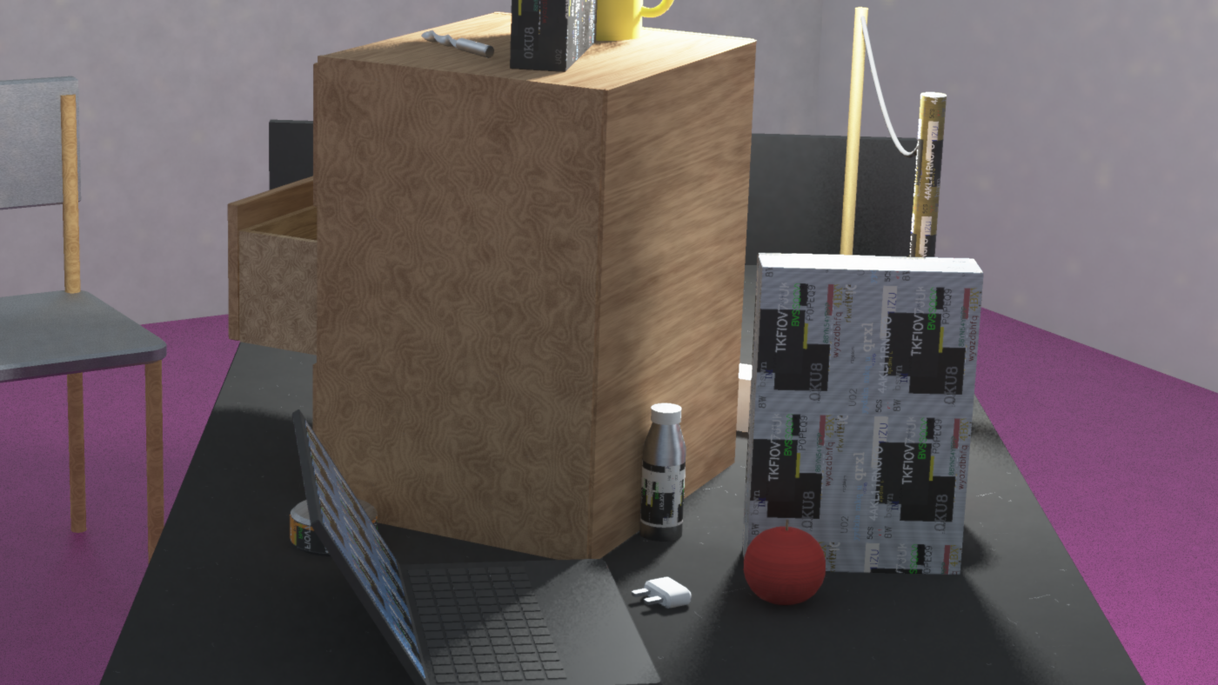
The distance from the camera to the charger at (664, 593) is 2.30 meters.
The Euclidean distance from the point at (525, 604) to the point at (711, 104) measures 0.57 meters.
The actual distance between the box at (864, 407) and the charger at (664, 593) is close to 0.27 meters.
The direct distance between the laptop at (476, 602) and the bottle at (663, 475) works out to 0.28 meters.
